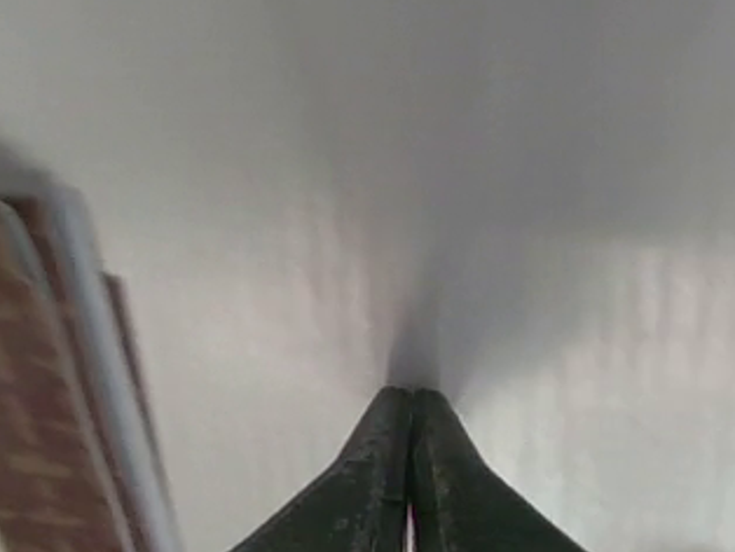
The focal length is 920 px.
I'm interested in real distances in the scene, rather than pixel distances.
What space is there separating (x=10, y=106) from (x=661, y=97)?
0.09 m

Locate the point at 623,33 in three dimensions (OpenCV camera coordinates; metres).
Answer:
(0.032, -0.030, 0.112)

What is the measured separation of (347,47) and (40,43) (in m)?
0.04

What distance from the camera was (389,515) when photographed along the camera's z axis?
0.09 m

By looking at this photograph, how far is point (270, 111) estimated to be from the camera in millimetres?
127

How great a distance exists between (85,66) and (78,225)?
26mm

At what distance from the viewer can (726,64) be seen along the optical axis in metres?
0.11

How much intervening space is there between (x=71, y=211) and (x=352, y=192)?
0.145 ft

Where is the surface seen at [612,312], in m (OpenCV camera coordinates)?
(0.036, 0.005, 0.134)

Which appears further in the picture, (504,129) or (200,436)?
(200,436)

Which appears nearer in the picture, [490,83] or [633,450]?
[490,83]

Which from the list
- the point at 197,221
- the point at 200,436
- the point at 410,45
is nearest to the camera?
the point at 410,45

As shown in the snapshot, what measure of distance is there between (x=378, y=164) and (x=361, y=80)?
0.01 m

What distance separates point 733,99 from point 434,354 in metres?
0.06

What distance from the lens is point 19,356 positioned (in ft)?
0.51

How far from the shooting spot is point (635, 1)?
10.9 cm

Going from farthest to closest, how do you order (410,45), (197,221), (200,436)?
(200,436)
(197,221)
(410,45)

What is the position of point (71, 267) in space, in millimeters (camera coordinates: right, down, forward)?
(-46, -1, 146)

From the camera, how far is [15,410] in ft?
0.54

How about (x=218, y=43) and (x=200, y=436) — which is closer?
(x=218, y=43)

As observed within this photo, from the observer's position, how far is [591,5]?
11.1 centimetres

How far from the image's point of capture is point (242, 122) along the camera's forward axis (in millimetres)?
129

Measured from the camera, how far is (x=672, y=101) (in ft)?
0.38
